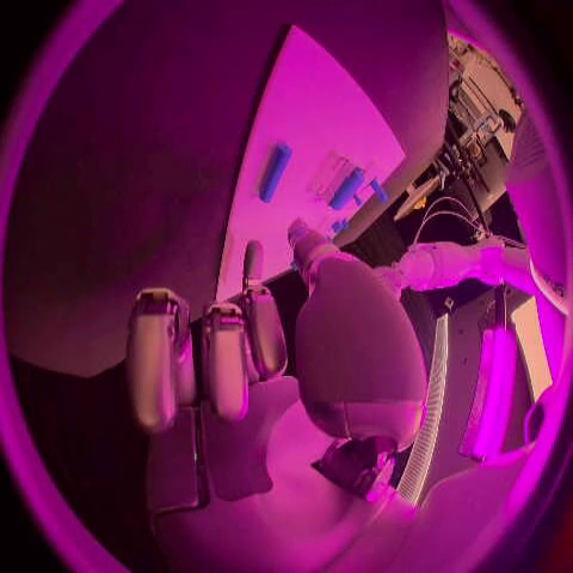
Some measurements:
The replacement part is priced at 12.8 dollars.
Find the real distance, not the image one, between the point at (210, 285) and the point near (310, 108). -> approximately 26.5 cm
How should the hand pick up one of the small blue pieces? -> Gently pinch it by its sides.
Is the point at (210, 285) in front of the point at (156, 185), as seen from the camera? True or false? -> false
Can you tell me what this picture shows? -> It is a pink-tinted fisheye view of a robot hand near a pale surface with several small blue objects on it.
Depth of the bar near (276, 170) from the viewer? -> approximately 12.9 cm
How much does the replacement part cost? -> The replacement part costs 12.8 dollars.
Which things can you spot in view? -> I can see a robot hand with fingers, a robotic arm, a pale surface, small blue pieces and some cluttered equipment in the background.
